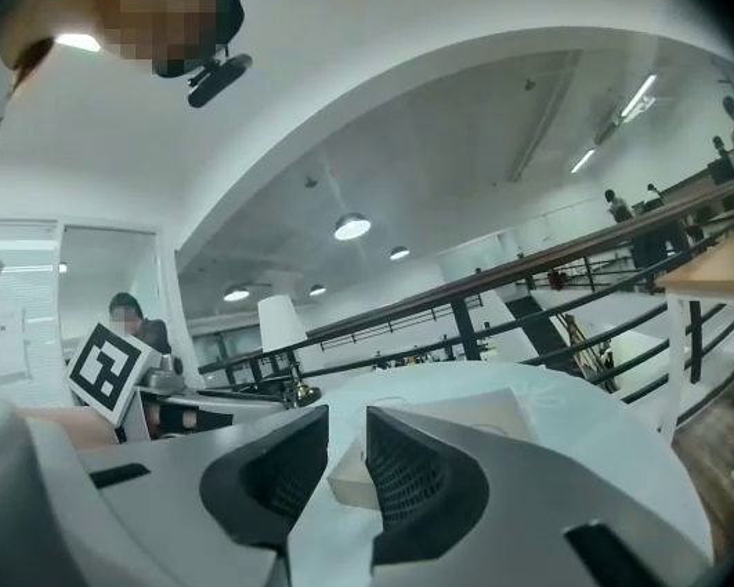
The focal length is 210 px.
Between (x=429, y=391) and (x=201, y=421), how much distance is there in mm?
468

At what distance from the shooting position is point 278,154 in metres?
1.119

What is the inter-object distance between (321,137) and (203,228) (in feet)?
3.956

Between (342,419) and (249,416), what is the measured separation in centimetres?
39.1

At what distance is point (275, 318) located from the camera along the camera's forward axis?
24.82 inches

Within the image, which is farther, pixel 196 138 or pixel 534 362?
pixel 196 138

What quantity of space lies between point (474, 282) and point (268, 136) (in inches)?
56.70

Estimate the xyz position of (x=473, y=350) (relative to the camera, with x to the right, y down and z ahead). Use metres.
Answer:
(0.423, 0.218, 0.769)

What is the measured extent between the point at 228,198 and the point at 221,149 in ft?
1.766

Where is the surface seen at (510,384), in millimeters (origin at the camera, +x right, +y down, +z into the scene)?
(286, 173, 350)

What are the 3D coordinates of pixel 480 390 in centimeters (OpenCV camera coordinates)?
(23.6, 19.4, 38.0)

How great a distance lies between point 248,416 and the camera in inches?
4.74

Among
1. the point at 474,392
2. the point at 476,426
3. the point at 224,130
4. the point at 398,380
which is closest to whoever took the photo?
the point at 476,426

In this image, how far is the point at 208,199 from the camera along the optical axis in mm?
1335

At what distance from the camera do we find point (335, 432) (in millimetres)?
387

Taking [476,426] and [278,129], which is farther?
[278,129]

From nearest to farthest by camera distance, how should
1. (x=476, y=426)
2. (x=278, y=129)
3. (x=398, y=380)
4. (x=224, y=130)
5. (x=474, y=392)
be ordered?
(x=476, y=426), (x=474, y=392), (x=398, y=380), (x=278, y=129), (x=224, y=130)

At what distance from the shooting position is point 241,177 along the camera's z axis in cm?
116.6

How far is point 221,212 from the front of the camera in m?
1.373

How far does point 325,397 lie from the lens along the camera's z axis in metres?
0.629

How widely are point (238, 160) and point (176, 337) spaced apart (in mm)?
1477

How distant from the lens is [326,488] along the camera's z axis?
221 millimetres

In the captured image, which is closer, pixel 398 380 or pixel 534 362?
pixel 398 380
